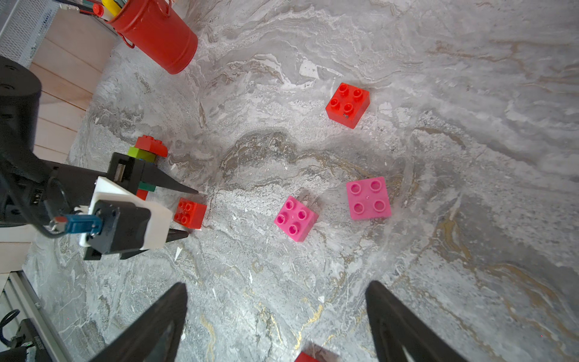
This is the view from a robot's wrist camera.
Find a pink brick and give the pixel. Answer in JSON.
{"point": [296, 217]}
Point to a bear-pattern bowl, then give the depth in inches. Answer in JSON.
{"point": null, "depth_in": null}
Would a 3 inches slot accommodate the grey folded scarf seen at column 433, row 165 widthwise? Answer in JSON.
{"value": null}
